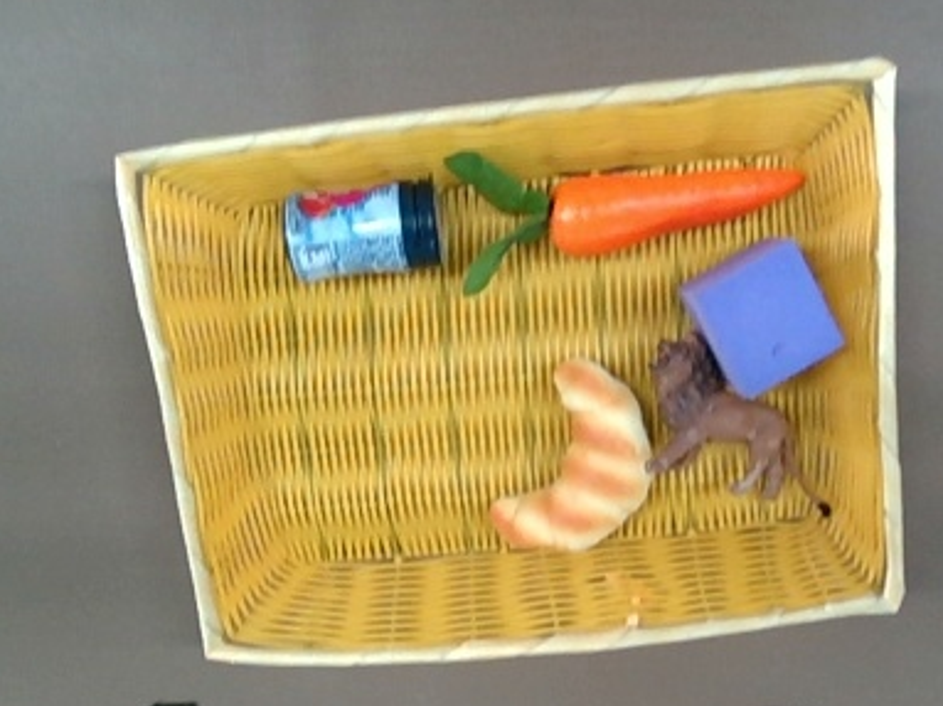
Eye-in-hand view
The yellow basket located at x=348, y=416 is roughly 38 centimetres across.
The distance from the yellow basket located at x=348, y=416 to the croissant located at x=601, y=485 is 15 centimetres.
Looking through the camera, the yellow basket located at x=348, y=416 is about 56 centimetres away.
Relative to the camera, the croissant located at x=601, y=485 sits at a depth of 53 centimetres.
